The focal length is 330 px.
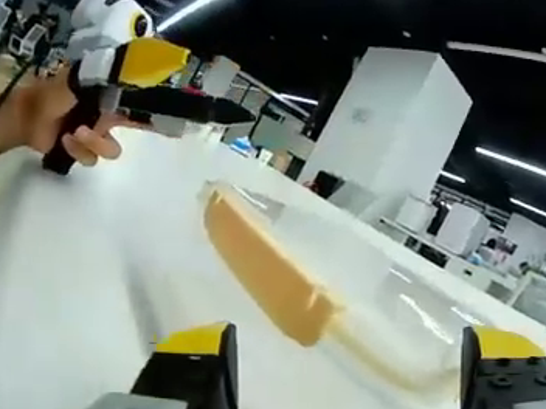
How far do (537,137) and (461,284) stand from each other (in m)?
3.653

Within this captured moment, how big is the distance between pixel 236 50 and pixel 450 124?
4.078 m

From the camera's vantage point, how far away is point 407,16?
2.690 m

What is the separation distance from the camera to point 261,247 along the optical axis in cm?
12.6

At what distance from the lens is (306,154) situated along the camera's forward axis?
3.792 meters

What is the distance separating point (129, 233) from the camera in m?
0.255

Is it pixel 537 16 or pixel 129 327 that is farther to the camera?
pixel 537 16

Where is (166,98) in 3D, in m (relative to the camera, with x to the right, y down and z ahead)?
(-0.102, -0.094, 0.280)

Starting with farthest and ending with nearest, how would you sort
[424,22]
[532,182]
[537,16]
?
[532,182] → [424,22] → [537,16]

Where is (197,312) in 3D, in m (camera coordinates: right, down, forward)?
(-0.051, 0.069, 0.202)

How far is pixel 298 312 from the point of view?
4.23 inches

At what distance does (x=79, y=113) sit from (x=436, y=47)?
358.4 centimetres

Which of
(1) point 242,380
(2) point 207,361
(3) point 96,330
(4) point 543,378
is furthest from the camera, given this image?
(1) point 242,380

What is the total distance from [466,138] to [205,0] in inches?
181.73

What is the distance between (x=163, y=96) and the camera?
279 mm

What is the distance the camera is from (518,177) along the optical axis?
13.229 ft

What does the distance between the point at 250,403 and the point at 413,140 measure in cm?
319.4

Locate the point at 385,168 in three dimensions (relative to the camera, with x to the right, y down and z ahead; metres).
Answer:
(1.028, -0.336, 2.869)

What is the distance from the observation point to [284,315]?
0.111 metres

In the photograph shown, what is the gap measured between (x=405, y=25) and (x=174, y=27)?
484.6 centimetres

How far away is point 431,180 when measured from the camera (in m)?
3.280

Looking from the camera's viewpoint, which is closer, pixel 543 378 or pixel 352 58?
pixel 543 378

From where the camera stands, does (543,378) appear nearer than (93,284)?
Yes
